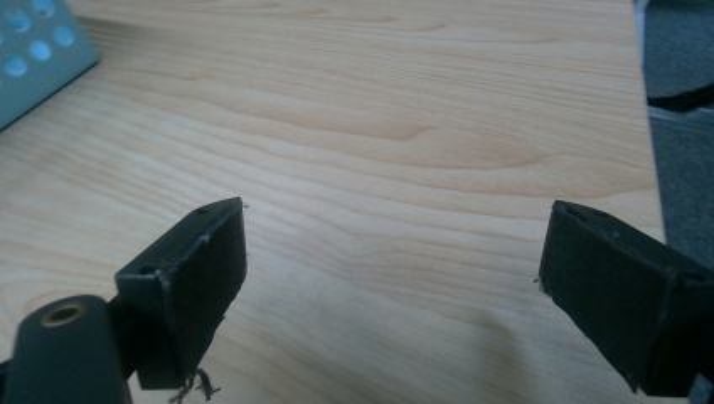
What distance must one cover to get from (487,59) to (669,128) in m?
1.161

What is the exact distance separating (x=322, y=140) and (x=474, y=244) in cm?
8.2

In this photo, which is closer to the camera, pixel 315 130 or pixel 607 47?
pixel 315 130

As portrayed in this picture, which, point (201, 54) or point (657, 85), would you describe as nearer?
point (201, 54)

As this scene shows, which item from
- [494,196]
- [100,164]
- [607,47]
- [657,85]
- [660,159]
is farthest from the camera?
[657,85]

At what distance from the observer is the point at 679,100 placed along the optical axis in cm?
105.3

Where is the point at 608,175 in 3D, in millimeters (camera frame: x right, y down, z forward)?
(102, -10, 147)

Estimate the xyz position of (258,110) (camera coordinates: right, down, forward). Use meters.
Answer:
(-0.050, -0.046, 0.185)

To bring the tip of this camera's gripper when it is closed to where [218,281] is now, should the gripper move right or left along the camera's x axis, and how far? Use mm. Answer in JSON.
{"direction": "left", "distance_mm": 39}

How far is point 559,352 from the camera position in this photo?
107 millimetres

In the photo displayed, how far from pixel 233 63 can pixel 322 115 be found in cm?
7.6

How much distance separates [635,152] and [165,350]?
0.601 feet

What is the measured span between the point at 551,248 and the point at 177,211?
0.134 m

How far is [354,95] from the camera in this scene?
0.189 m

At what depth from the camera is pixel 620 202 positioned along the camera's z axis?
0.139 m

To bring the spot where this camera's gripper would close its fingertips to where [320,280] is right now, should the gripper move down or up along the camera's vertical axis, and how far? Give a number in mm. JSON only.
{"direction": "down", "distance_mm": 20}

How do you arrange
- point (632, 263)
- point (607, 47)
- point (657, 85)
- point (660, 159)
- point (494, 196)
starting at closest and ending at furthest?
1. point (632, 263)
2. point (494, 196)
3. point (607, 47)
4. point (660, 159)
5. point (657, 85)

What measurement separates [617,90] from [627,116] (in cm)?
2.1

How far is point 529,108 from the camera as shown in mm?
175

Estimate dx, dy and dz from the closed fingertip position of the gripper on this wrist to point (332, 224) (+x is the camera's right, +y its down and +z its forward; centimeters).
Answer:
(-1.8, 0.2, 2.7)

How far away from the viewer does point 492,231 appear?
0.134 m

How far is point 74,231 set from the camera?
144mm

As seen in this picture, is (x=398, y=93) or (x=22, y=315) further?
(x=398, y=93)

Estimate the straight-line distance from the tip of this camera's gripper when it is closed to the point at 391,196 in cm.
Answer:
3.6

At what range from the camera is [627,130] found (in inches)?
6.42

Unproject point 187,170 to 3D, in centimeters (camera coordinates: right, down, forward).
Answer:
(-7.5, -1.4, 16.2)

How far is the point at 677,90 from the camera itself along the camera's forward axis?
3.685 ft
